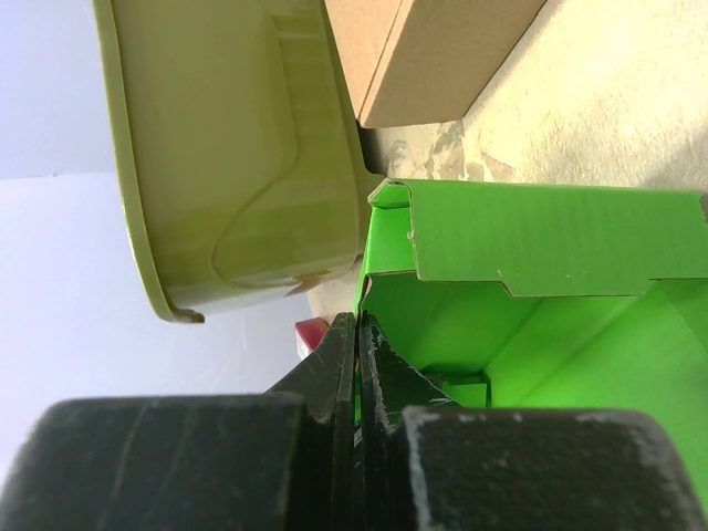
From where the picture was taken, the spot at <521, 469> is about 3.0 centimetres away.
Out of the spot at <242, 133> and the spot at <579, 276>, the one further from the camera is the spot at <242, 133>.
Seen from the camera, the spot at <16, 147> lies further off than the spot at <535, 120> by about 49.9 centimetres.
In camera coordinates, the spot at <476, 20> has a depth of 14.6 centimetres.
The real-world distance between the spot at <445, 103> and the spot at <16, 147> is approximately 74.8 centimetres.
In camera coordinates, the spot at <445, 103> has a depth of 19.0 centimetres.
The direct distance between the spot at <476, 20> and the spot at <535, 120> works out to 4.2 centimetres.
